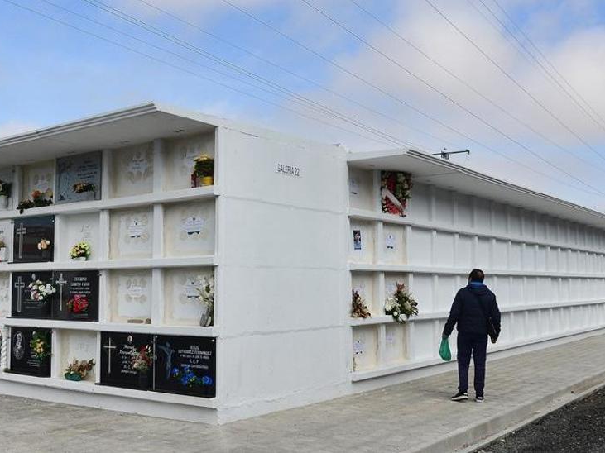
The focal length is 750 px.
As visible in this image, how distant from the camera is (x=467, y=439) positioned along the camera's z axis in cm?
816

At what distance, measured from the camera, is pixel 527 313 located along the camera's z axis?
17547 mm

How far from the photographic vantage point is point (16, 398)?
10619 millimetres

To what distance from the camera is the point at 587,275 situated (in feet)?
73.8

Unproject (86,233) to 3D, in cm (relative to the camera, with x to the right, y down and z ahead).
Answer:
(-305, 10, 1044)

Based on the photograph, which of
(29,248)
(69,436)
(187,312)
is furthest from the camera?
(29,248)

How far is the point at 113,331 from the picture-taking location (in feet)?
31.8

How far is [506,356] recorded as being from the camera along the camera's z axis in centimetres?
1599

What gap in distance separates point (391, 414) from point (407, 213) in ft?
14.2

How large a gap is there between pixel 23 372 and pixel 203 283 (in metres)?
3.69

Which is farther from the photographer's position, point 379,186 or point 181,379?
point 379,186

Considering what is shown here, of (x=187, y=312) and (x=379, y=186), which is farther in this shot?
(x=379, y=186)

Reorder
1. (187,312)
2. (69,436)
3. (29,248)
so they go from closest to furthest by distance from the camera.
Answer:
(69,436) < (187,312) < (29,248)

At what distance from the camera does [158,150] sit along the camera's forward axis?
9540 mm

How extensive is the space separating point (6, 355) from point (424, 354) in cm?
684

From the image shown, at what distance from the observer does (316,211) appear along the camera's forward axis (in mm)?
10410

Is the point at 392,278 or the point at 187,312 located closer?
the point at 187,312

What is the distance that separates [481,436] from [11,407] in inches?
235

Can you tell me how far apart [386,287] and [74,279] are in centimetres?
485

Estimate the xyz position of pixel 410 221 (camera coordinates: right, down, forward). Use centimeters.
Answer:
(179, -8, 1263)

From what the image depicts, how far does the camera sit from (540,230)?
19.1m

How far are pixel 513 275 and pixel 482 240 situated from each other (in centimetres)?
171

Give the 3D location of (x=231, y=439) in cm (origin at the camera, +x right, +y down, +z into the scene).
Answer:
(-74, 220, 772)
